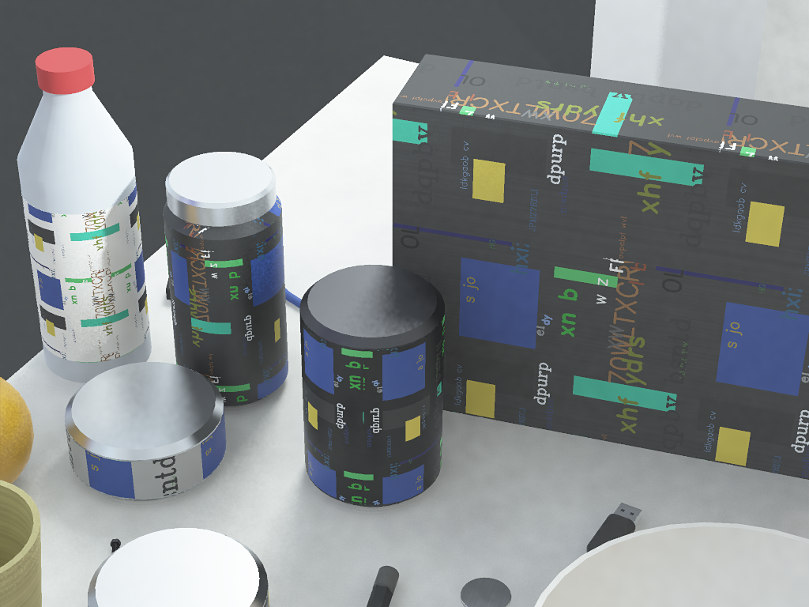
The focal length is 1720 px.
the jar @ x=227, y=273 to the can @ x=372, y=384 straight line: 0.116m.
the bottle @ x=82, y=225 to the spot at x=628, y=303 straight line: 0.298m.
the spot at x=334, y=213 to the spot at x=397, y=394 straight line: 0.312m.
